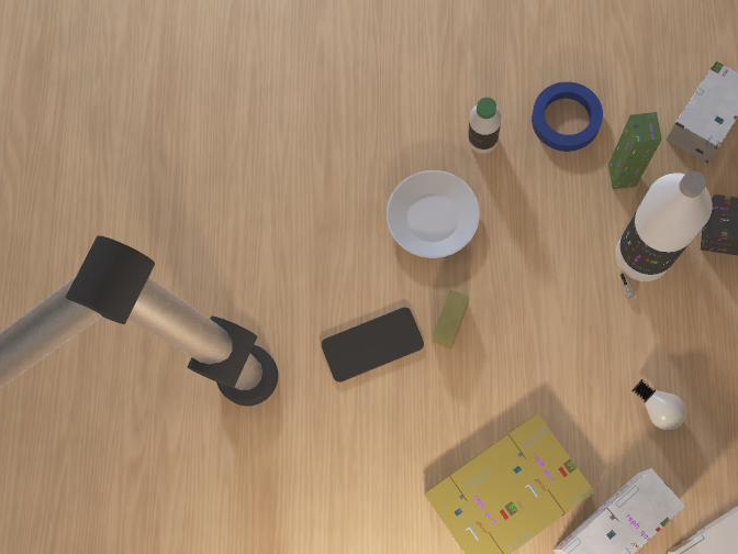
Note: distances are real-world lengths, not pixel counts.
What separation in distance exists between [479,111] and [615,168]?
237 millimetres

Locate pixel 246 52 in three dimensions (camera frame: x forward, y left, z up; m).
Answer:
(1.649, 0.207, 0.380)

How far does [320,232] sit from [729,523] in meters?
0.749

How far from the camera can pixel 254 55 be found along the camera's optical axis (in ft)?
5.402

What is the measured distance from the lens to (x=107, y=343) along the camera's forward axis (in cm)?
152.6

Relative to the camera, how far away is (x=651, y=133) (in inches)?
53.60

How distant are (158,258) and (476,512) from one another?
0.635 m

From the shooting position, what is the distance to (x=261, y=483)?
1.450 metres

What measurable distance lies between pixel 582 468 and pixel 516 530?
14.0 centimetres

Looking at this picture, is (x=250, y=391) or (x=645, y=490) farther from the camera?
(x=250, y=391)

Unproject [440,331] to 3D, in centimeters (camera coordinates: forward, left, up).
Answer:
(145.2, -10.8, -8.2)

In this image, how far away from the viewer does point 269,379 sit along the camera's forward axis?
145.7cm

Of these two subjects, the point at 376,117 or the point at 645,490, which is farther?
the point at 376,117

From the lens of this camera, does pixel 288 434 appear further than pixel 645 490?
Yes

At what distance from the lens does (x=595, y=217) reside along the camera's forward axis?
1528mm

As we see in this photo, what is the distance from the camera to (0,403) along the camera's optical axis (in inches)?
59.48

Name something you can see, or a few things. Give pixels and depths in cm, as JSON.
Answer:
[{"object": "block", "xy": [450, 319], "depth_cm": 145.6}, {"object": "book", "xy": [510, 491], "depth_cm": 138.9}, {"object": "box", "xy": [712, 111], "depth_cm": 149.4}]

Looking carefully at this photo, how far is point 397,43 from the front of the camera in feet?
5.366
